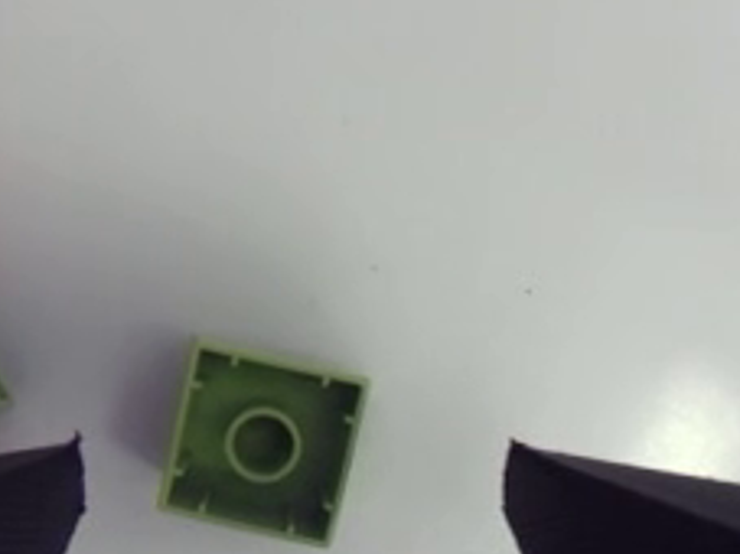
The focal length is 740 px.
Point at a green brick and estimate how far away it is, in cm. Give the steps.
Position in the image: (272, 408)
Edges: (178, 423), (346, 463)
Span in pixels = √((346 - 178)² + (463 - 423)²) = 173 px
Physical span ≈ 3.1 cm
Distance from the camera = focal length × physical span / span in pixels = 740 × 3.1 / 173 = 13.3 cm
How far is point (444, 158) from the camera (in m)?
0.152
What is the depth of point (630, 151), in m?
0.153
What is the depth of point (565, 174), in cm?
15.2
